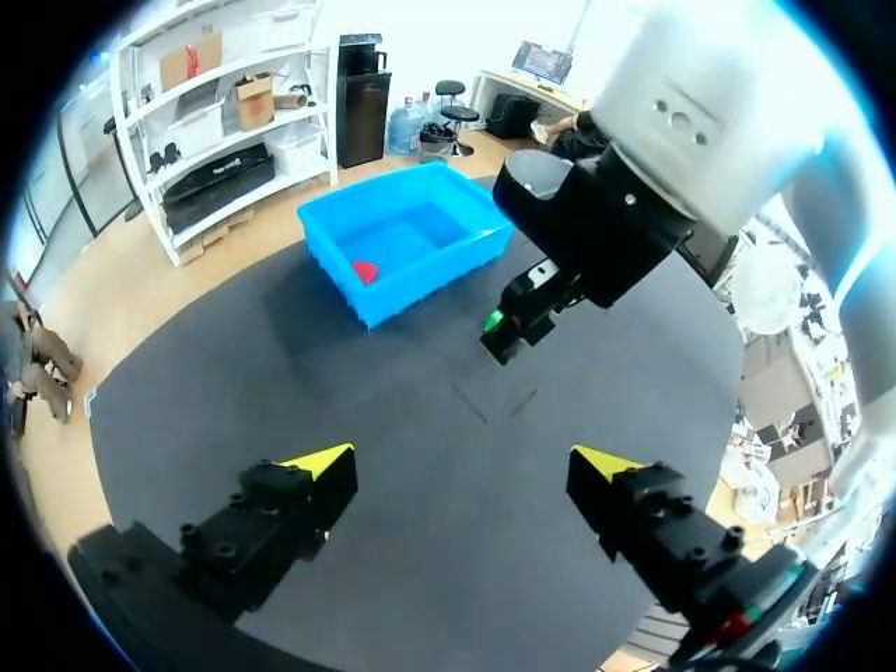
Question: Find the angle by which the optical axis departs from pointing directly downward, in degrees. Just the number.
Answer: 32

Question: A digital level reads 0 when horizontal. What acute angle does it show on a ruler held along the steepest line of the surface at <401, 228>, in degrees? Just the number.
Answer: 3

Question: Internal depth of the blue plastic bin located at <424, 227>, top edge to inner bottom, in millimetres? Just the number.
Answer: 68

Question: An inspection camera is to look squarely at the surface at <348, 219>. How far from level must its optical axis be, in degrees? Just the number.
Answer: 6

